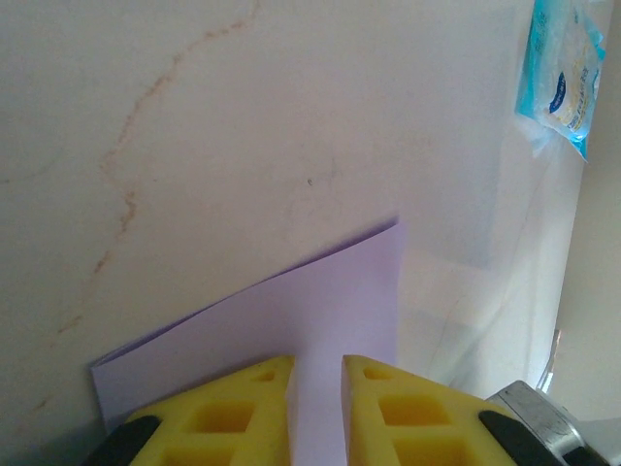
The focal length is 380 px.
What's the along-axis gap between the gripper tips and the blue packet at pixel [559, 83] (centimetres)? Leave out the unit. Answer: 17.7
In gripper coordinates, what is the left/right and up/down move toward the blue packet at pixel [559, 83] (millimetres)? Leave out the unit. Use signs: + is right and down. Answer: (147, -55)
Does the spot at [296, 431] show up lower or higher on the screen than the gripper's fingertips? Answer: lower
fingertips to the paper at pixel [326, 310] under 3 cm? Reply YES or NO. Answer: YES
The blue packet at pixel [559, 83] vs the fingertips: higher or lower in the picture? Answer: higher
